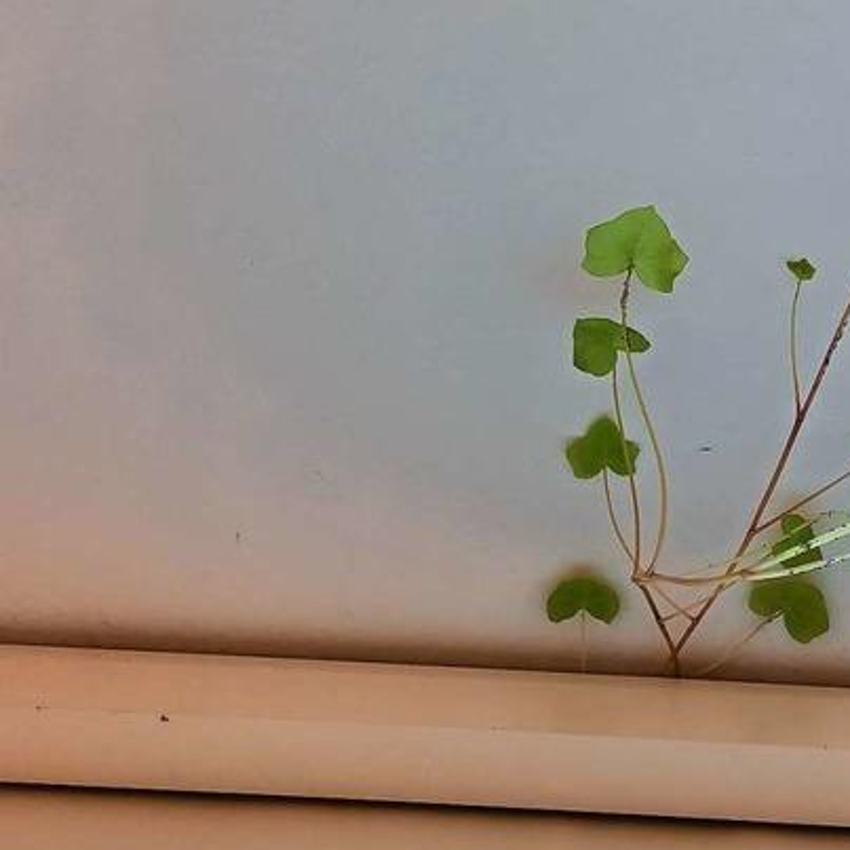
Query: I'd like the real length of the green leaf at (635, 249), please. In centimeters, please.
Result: 2.4 centimetres.
